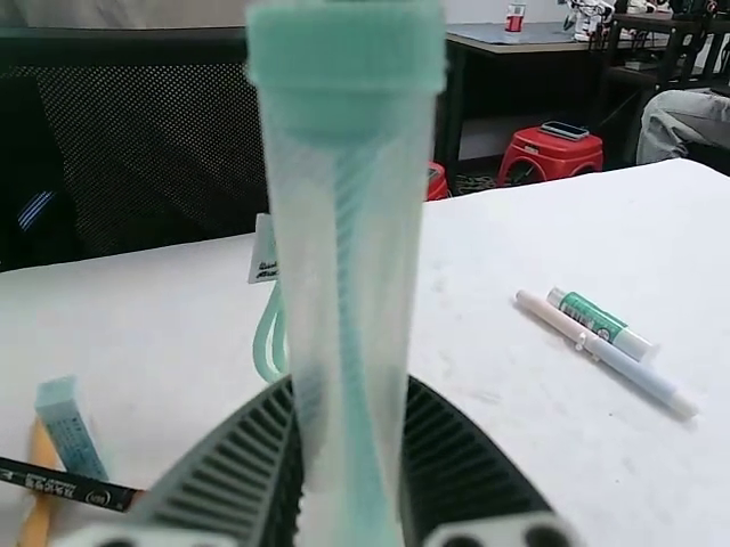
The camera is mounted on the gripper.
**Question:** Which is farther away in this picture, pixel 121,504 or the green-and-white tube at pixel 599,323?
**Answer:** The green-and-white tube at pixel 599,323

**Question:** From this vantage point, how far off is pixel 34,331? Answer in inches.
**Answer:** 15.6 in

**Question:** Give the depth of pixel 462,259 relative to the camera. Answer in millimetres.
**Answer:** 434 mm

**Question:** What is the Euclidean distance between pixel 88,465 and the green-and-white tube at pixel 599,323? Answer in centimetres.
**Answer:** 31.1 cm

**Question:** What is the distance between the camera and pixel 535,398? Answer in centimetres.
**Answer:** 30.0 cm

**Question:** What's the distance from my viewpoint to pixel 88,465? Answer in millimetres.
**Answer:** 262 mm

